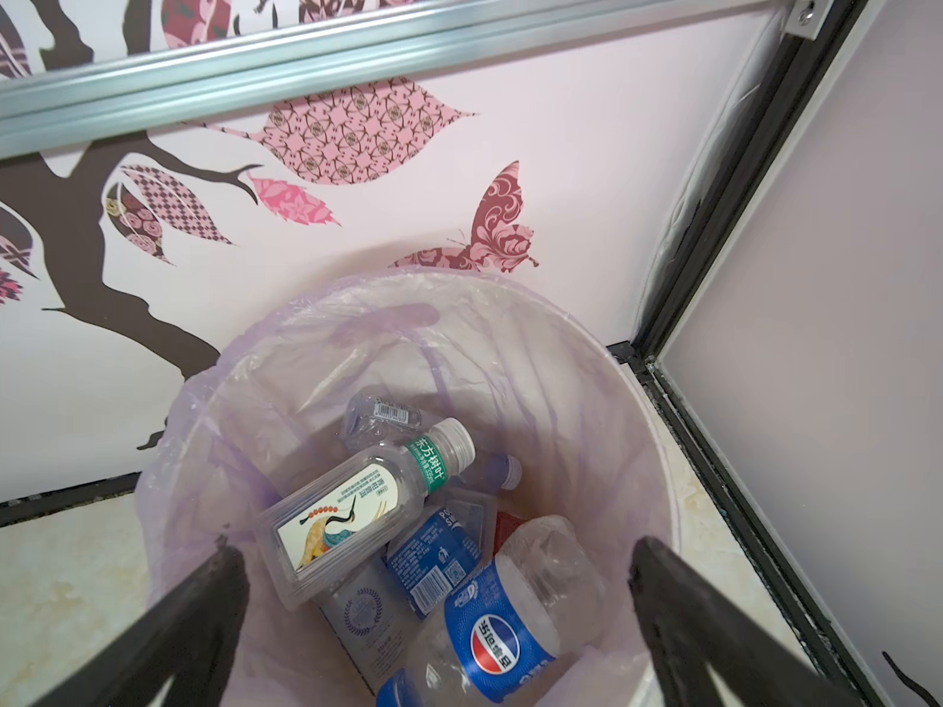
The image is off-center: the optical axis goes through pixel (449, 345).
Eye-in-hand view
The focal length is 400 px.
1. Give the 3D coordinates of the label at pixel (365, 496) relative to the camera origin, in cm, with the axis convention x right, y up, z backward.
(-4.8, -10.1, -26.5)
